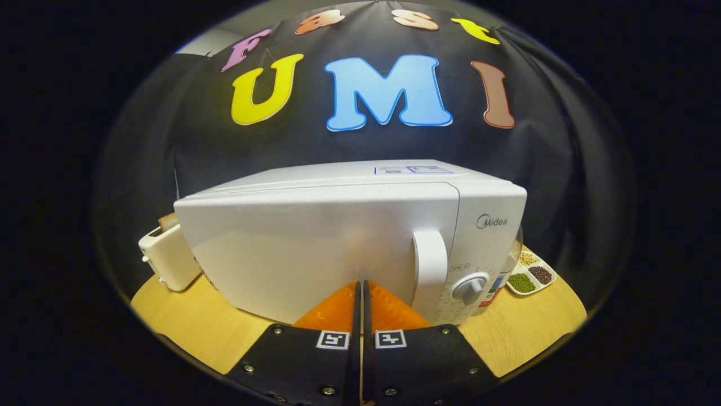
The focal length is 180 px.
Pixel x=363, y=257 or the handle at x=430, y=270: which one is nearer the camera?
The handle at x=430, y=270 is closest.

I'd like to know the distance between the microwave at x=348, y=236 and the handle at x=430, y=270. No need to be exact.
62 mm

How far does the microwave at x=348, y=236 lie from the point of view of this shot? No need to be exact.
129 mm.

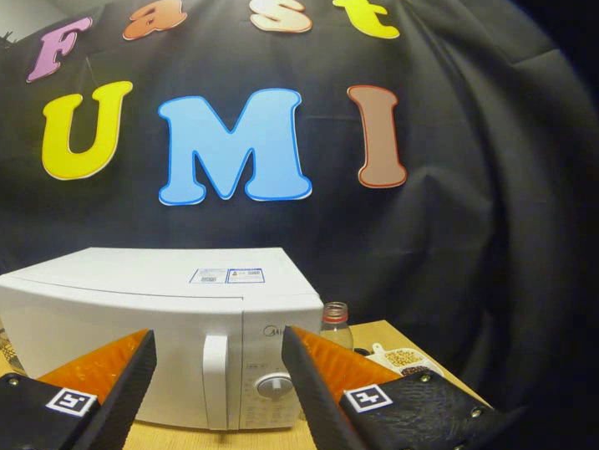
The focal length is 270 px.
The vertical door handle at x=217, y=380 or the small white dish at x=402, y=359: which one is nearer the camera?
The vertical door handle is closest.

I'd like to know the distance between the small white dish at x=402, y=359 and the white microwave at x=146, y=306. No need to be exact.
467 mm

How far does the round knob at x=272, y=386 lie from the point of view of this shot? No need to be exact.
226 mm.

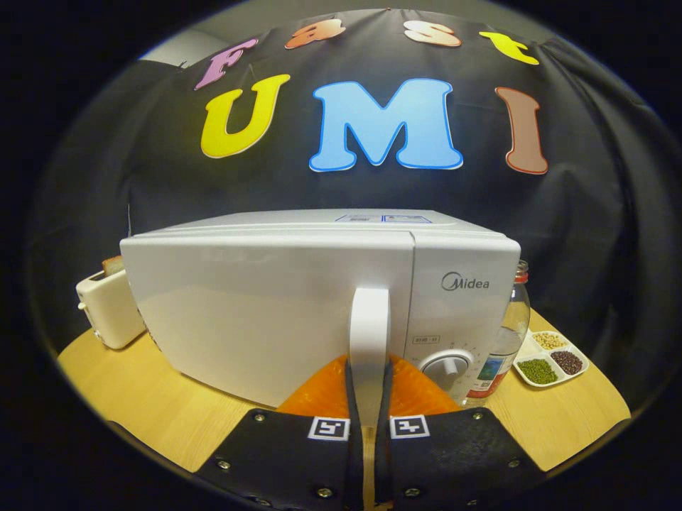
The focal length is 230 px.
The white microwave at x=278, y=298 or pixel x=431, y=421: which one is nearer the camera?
Pixel x=431, y=421 is closest.

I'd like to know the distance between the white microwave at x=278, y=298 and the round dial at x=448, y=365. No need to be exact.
132 mm

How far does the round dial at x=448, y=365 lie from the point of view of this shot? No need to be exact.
136 mm.

